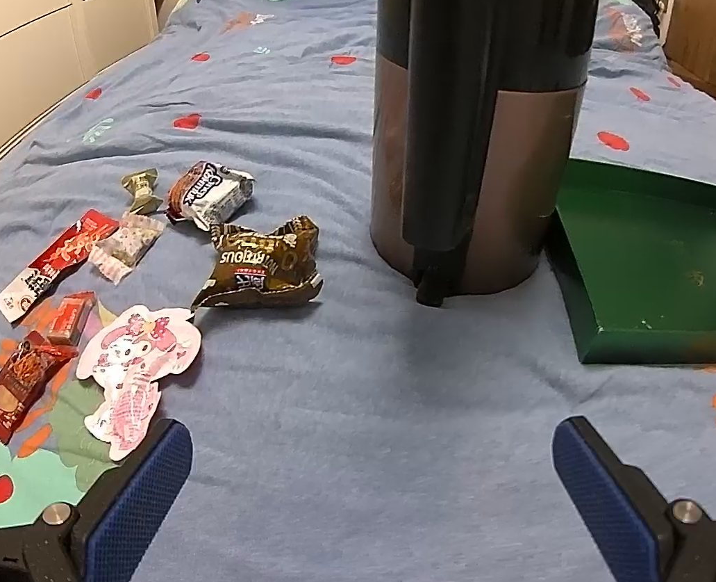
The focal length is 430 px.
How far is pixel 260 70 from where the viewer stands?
2.075 ft

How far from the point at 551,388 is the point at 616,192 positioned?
10.45 inches

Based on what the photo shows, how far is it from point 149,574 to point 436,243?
0.762 feet

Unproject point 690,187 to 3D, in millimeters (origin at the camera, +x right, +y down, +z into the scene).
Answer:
(368, -117, 359)

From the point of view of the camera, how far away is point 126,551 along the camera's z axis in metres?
0.067

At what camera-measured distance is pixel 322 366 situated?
261 mm

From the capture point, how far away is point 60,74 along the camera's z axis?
0.978 m

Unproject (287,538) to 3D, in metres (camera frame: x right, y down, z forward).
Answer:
(-0.037, 0.125, 0.189)

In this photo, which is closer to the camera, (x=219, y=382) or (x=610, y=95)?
(x=219, y=382)

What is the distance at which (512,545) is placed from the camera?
179 mm

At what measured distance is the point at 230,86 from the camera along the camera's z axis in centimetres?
58.3

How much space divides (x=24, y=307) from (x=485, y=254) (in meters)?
0.393

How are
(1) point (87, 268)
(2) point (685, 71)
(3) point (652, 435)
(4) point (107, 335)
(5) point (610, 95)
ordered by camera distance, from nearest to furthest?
(3) point (652, 435) → (4) point (107, 335) → (1) point (87, 268) → (5) point (610, 95) → (2) point (685, 71)

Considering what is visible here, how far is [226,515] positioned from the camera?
0.197 metres

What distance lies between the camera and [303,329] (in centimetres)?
28.0

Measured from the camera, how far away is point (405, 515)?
19.6 cm

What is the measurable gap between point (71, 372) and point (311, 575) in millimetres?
224

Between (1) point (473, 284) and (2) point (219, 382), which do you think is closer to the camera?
(2) point (219, 382)

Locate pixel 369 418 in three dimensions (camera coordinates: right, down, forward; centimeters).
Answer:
(0.6, 7.2, 23.5)

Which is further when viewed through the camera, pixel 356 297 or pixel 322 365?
pixel 356 297

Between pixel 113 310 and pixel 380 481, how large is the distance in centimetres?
23.9

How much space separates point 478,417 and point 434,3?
209 millimetres

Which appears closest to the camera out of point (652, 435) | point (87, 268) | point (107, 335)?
point (652, 435)
